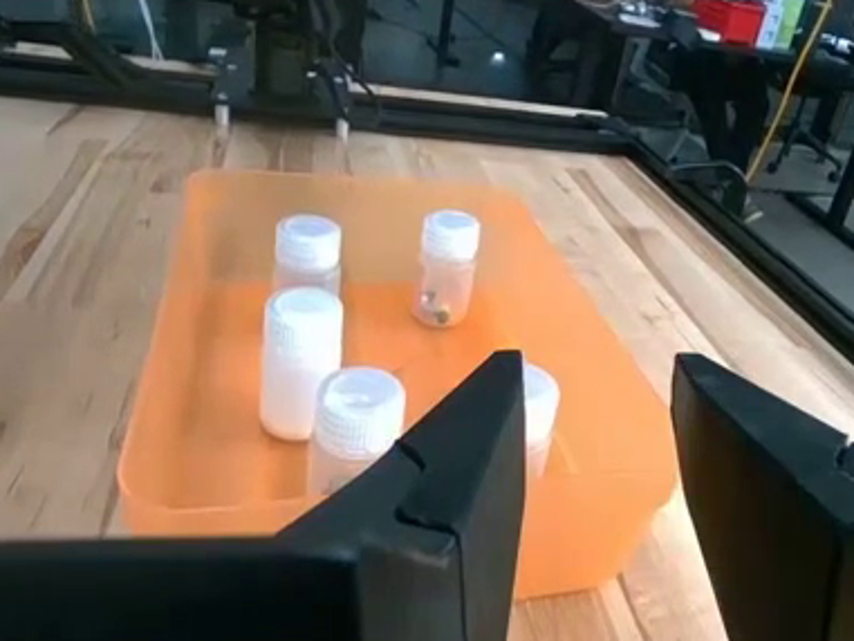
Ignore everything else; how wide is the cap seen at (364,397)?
Close to 3.0 centimetres.
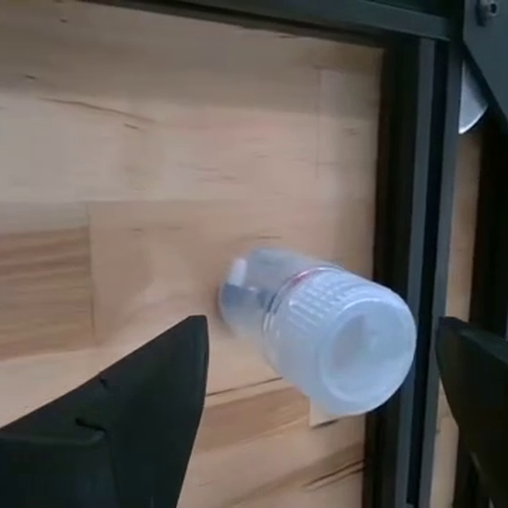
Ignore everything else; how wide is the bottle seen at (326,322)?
Close to 2.9 centimetres.
